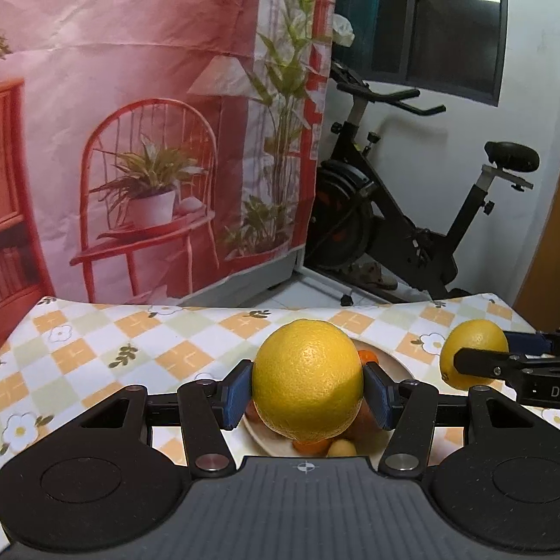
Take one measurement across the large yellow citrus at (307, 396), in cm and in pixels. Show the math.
Real size ≈ 5.5 cm
Opposite edges: (307, 319), (307, 440)
Size in pixels = 440 - 319 = 121 px
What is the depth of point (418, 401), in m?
0.091
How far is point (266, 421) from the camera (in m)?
0.136
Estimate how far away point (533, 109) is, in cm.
92.3
